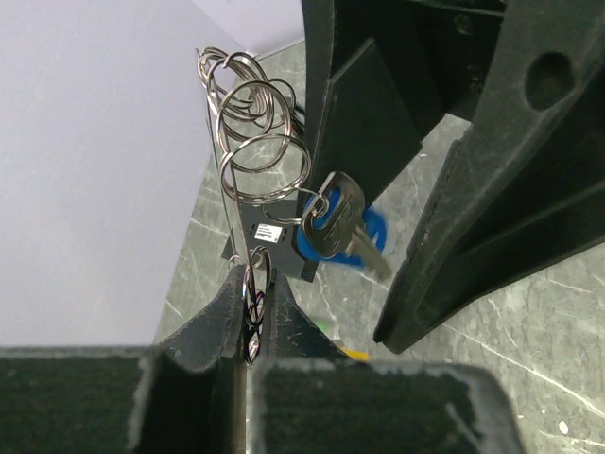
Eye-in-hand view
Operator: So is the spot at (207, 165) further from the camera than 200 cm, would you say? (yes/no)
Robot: No
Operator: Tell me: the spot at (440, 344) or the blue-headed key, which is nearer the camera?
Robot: The blue-headed key
